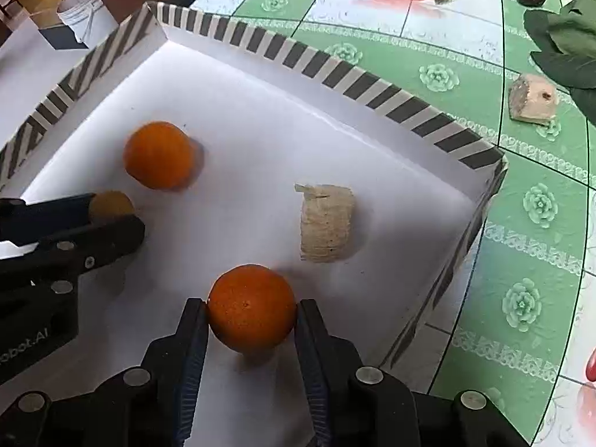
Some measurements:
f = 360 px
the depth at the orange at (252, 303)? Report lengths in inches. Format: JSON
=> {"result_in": 4}
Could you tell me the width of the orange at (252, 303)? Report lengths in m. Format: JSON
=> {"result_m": 0.03}
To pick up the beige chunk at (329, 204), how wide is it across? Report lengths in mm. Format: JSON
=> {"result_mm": 18}
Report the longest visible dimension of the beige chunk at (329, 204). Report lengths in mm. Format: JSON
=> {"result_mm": 29}
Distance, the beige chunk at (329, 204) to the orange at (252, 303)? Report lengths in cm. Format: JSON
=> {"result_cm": 5}
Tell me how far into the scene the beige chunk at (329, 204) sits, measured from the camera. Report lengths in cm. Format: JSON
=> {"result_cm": 13}
